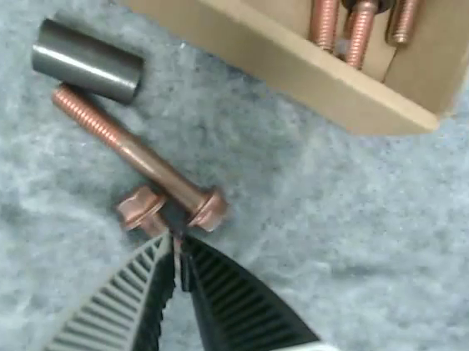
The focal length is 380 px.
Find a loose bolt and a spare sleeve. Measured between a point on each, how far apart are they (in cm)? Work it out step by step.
Loose bolt: pixel (133, 154), depth ~ 13.7 cm
Spare sleeve: pixel (87, 61), depth ~ 12.6 cm
Gap across the image ~ 3.2 cm
Depth gap = 13.7 - 12.6 = 1.1 cm
Distance = sqrt(gap across the image**2 + depth gap**2) = sqrt(3.2**2 + 1.1**2) = 3.4 cm
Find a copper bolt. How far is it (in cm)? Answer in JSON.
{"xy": [142, 208], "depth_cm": 13.7}
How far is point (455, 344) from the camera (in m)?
0.166
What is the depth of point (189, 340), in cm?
14.9
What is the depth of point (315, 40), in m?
0.139
